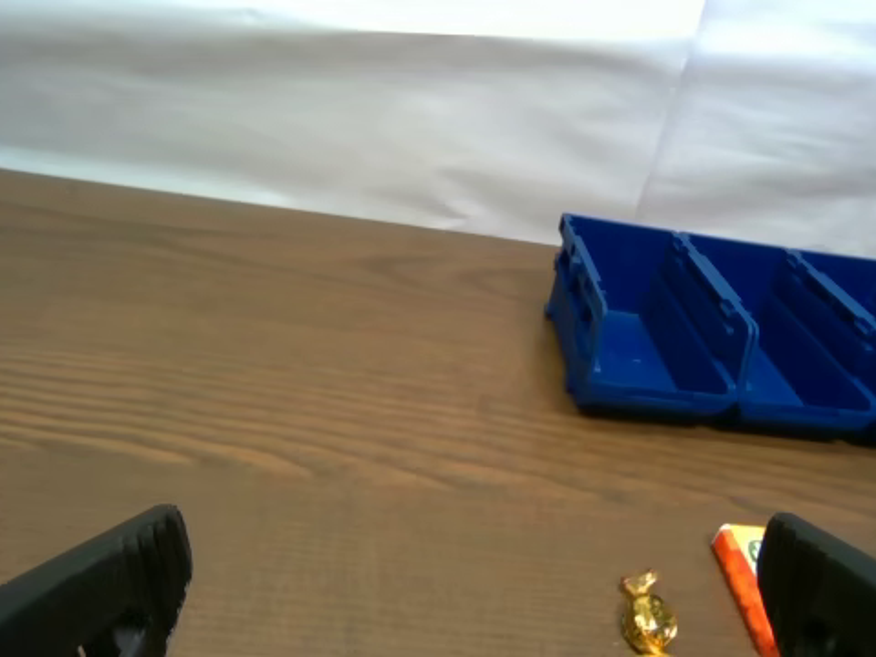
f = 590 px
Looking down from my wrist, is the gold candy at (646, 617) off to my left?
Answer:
No
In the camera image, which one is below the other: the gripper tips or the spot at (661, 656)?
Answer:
The spot at (661, 656).
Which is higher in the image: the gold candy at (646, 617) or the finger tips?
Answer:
The finger tips.
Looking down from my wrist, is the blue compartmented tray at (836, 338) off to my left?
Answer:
No
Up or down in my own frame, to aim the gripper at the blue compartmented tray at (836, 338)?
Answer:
Down.
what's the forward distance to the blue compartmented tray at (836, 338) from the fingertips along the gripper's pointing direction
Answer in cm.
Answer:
Approximately 31.4 centimetres.
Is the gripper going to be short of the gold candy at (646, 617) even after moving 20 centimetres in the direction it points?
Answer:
No
